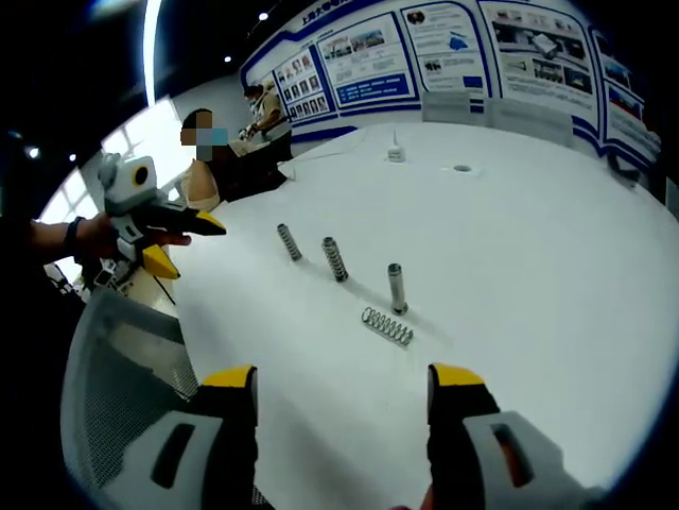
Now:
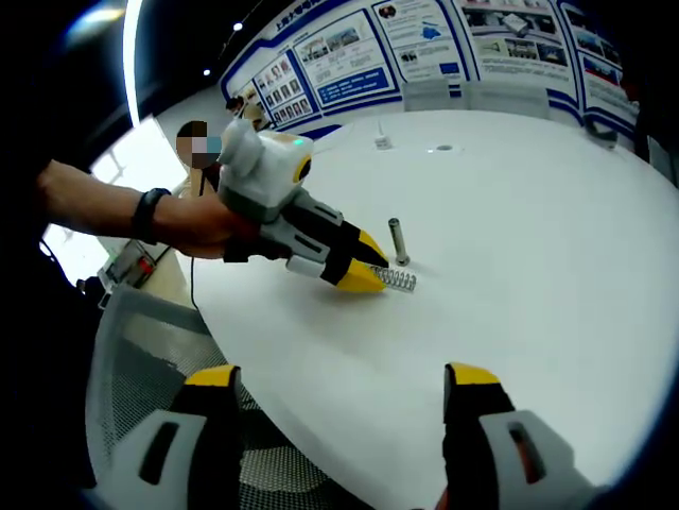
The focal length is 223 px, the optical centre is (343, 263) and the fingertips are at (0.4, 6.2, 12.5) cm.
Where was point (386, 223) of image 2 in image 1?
[386, 268]
